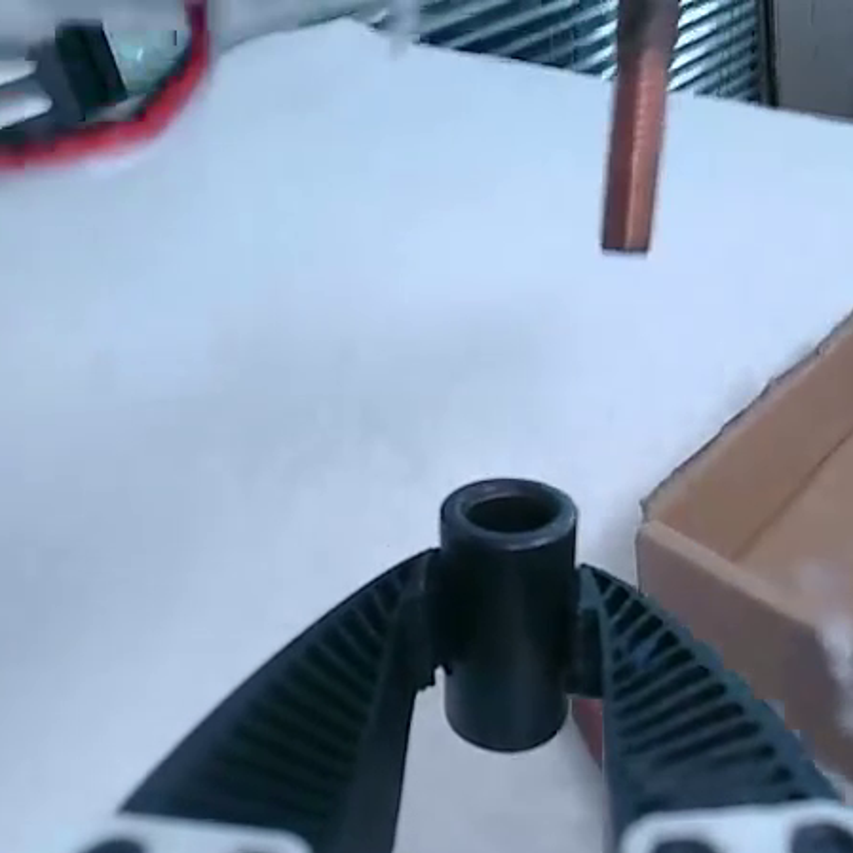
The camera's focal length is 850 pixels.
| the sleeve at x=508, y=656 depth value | 11.9 cm |
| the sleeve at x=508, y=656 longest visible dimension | 4.0 cm |
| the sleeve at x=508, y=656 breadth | 1.9 cm |
